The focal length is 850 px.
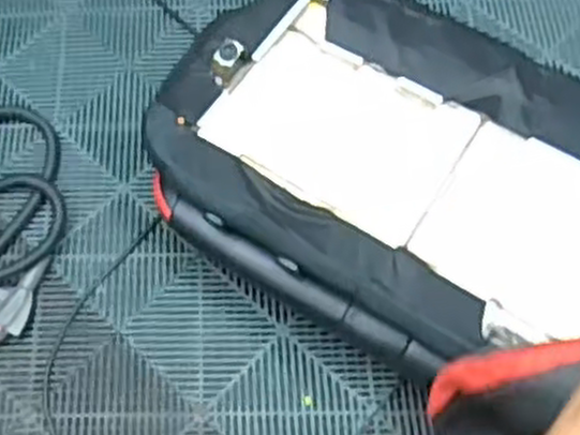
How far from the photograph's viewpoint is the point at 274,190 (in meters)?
1.243

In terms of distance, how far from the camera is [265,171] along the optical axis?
1.267 meters

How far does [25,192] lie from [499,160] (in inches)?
31.32

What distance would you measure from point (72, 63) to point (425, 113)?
69.4 cm

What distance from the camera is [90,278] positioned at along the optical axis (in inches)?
55.88

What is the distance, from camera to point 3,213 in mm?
1445

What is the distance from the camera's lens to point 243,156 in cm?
127.0

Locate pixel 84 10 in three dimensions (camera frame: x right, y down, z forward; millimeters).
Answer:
(-419, -419, 1649)

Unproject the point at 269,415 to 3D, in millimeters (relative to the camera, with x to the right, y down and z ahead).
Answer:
(-39, 305, 1350)

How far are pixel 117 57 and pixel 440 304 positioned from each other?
0.808 metres

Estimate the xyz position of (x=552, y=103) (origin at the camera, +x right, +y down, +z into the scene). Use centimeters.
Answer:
(39.8, -18.0, 136.1)

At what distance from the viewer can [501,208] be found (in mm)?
1273

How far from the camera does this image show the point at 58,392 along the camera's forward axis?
1327 millimetres

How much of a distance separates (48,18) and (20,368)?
0.715 meters

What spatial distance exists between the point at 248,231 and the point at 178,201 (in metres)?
0.158

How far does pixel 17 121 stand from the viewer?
153.7 cm

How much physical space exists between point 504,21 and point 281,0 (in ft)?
1.667

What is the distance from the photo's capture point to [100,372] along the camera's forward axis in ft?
4.449
